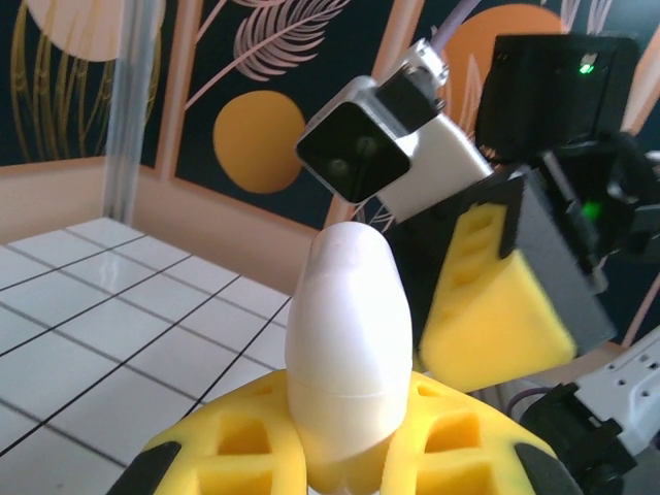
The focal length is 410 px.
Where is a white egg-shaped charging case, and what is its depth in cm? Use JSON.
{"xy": [345, 340], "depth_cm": 6.3}
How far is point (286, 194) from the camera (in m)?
0.735
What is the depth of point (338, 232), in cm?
8.6
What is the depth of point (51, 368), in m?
0.424
